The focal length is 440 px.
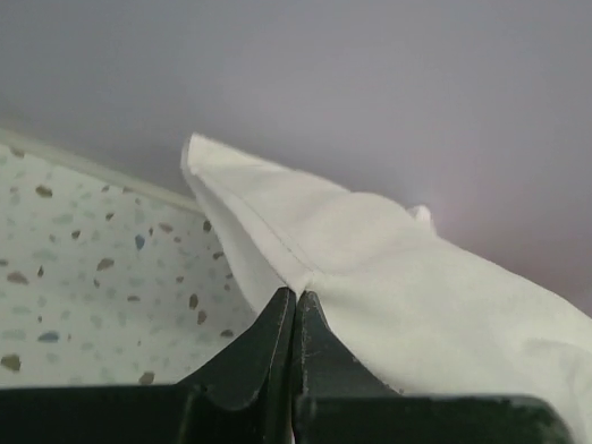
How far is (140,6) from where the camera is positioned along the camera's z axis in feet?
1.43

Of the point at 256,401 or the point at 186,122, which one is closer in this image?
the point at 256,401

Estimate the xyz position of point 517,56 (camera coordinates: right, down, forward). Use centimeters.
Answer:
(23.9, -17.9, 46.1)

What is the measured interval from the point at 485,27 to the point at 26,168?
1.788 ft

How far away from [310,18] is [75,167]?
1.168 ft

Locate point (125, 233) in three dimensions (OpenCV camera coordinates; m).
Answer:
(-0.216, 0.015, 0.573)

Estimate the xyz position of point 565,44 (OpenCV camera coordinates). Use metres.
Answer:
(0.284, -0.188, 0.448)

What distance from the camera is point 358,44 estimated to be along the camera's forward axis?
18.05 inches

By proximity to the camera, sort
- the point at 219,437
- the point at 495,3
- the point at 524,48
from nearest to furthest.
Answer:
the point at 219,437
the point at 495,3
the point at 524,48

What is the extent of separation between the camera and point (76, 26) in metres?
0.46

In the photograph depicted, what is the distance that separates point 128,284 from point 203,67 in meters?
0.27

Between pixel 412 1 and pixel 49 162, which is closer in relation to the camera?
pixel 412 1

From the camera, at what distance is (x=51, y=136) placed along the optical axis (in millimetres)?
576

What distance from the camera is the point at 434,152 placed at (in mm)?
580

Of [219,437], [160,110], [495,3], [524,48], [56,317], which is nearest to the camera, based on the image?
[219,437]

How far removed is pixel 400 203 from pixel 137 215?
379mm

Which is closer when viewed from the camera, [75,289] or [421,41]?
[421,41]

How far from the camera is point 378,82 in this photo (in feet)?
1.63

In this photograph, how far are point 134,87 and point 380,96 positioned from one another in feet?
0.93

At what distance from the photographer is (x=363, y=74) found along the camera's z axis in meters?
0.49

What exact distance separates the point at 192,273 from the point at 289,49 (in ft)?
1.02

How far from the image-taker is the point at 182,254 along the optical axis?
1.978ft

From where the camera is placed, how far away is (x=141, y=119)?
55.1 cm
